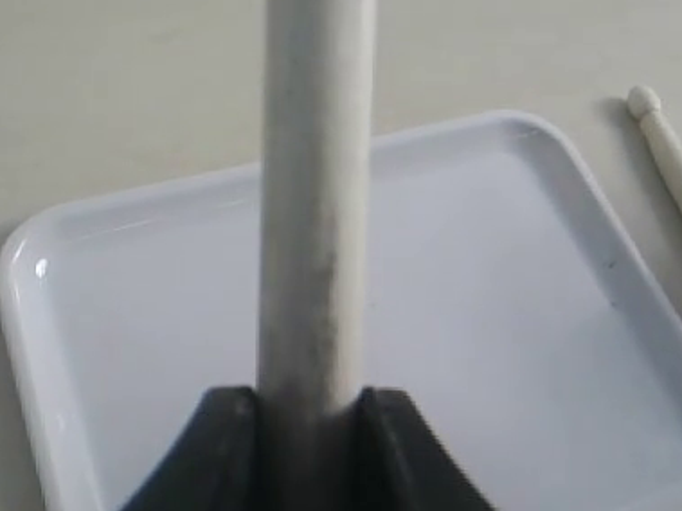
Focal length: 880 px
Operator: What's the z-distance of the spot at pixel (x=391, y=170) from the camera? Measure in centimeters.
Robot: ~39cm
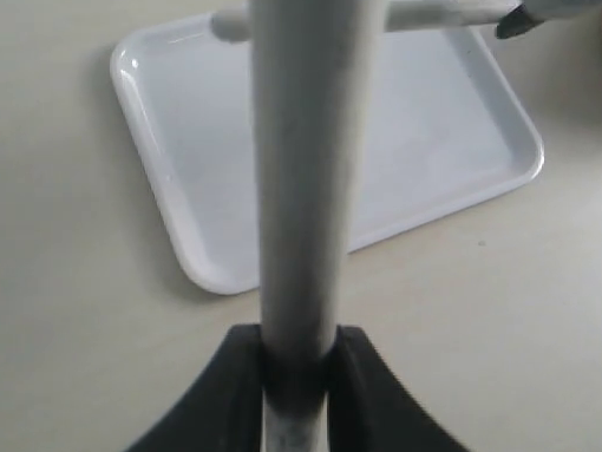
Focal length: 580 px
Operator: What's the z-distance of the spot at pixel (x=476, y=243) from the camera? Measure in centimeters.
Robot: ~38cm
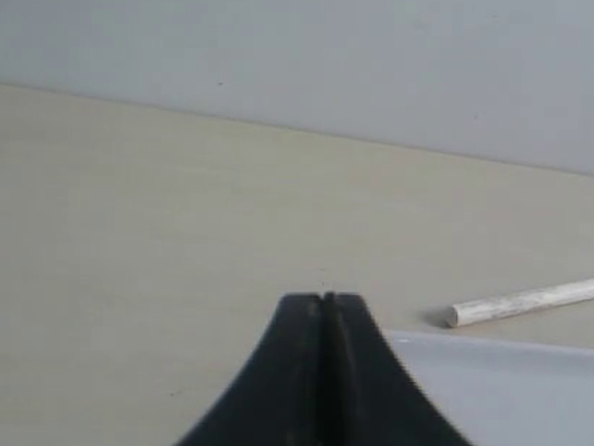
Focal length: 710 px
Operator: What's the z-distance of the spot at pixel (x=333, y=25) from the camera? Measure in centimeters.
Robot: ~63cm
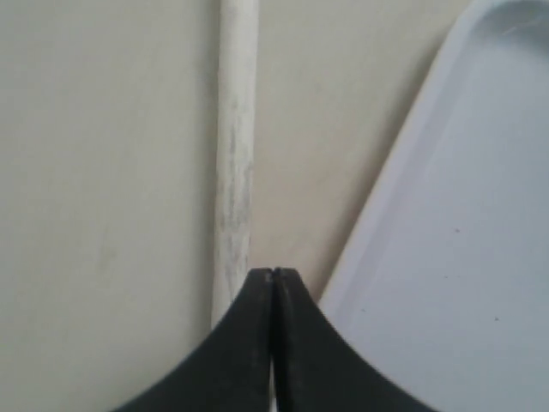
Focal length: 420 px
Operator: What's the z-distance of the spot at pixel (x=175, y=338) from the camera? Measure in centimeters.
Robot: ~17cm
